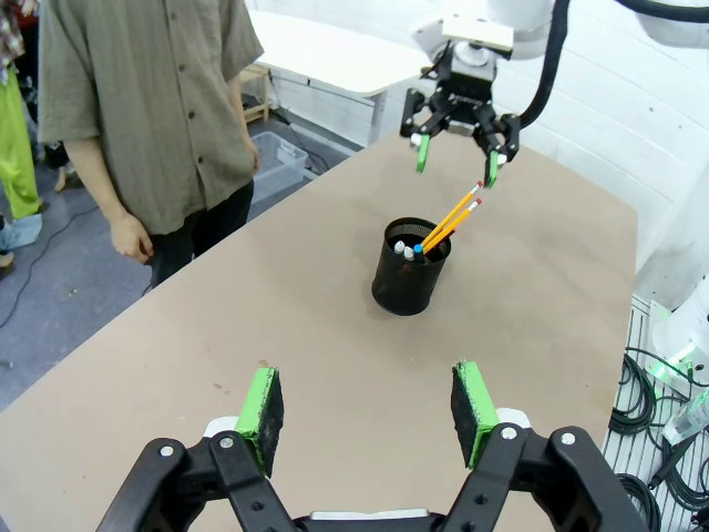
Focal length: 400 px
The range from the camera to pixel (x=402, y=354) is 0.47m.
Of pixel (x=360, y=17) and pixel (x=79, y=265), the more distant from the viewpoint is pixel (x=360, y=17).
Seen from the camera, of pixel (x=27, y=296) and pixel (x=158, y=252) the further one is pixel (x=27, y=296).
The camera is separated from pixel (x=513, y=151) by 0.43m.
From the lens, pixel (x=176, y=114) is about 0.66m away.
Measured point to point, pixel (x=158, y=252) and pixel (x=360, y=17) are 1.79m apart.
